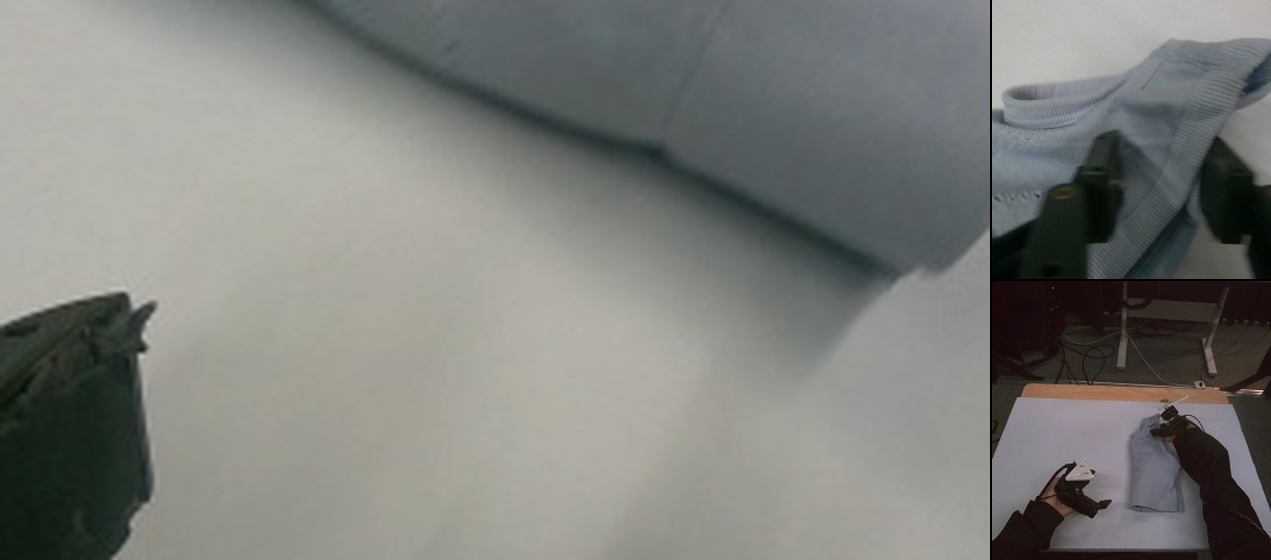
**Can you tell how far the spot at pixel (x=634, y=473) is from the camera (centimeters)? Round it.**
Around 16 centimeters

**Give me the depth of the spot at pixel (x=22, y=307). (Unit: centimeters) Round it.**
Around 17 centimeters

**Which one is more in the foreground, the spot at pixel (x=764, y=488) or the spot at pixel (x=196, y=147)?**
The spot at pixel (x=764, y=488)

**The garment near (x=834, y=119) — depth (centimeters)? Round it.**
Around 16 centimeters

